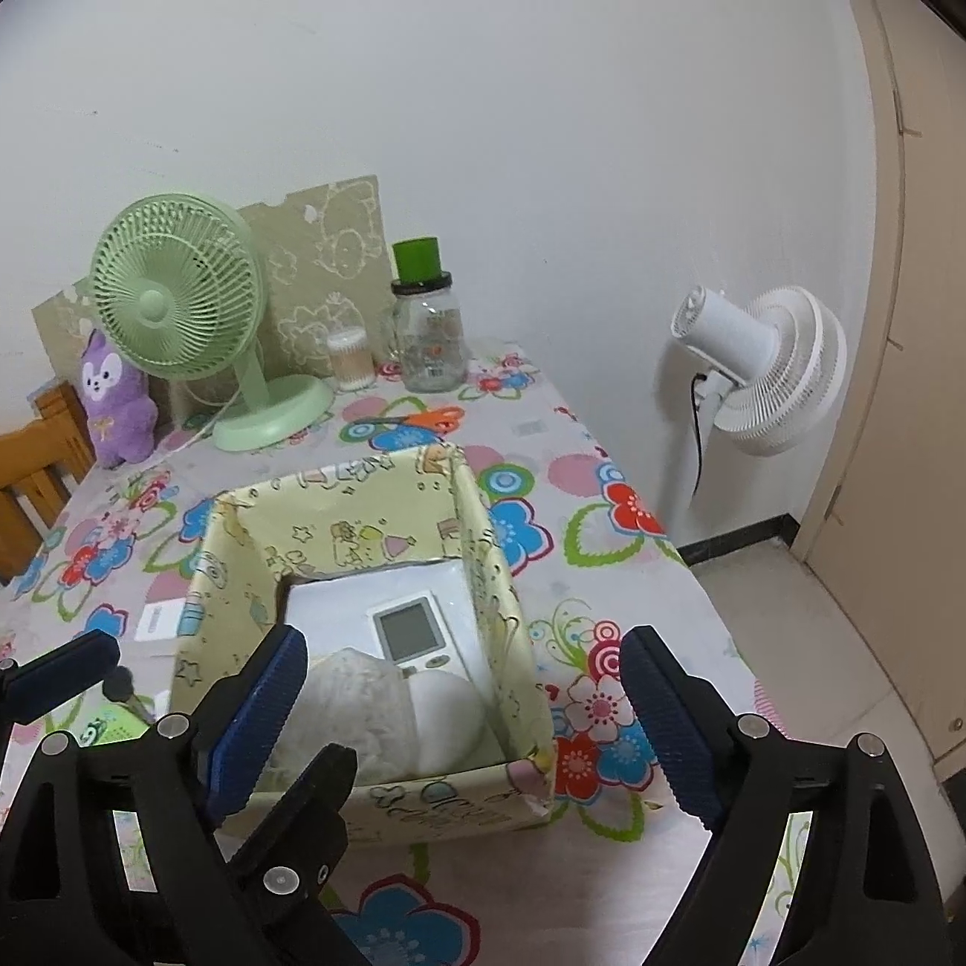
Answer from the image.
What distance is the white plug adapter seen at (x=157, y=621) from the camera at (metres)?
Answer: About 0.282m.
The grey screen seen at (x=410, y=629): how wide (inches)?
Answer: Somewhere near 1.3in.
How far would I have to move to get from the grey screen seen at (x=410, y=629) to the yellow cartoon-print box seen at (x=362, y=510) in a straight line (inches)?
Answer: 3.1in
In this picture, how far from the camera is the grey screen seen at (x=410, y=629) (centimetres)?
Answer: 25.5cm.
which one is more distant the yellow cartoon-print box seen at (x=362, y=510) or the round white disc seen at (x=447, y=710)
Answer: The yellow cartoon-print box is further away.
